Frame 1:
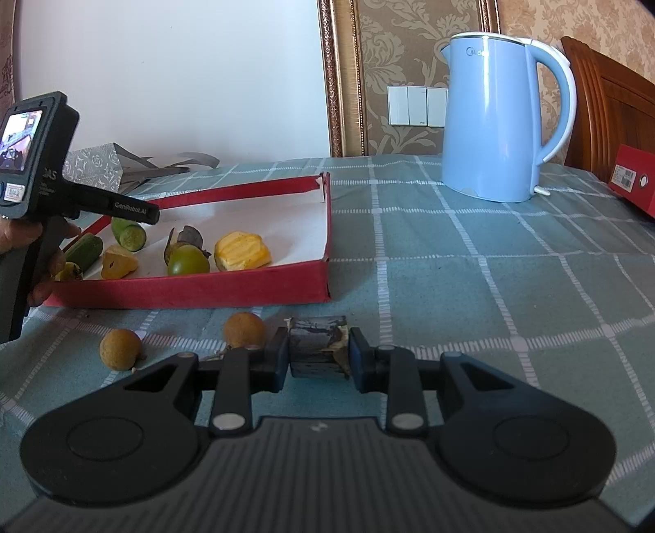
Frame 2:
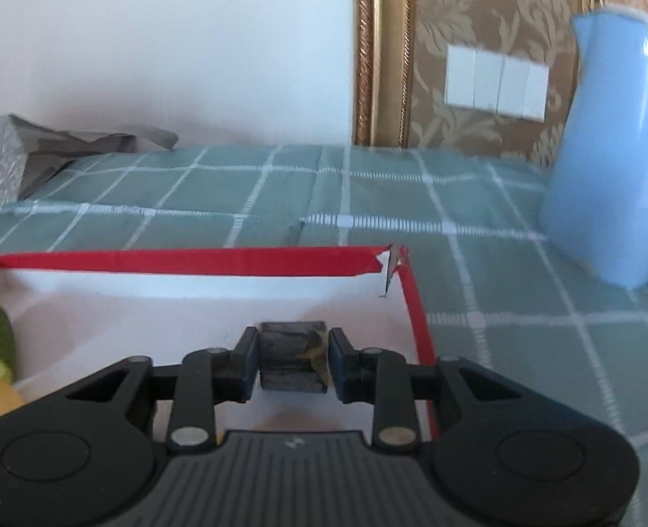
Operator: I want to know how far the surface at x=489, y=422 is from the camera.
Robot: around 0.059 m
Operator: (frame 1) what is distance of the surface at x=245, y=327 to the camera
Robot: around 0.171 m
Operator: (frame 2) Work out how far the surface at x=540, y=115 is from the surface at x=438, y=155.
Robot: around 0.219 m
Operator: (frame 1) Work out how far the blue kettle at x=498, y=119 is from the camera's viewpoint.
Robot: around 0.317 m
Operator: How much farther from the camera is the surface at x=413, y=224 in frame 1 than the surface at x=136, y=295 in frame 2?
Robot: 0.102 m
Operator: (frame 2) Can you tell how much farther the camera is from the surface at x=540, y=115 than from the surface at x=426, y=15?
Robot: around 0.062 m
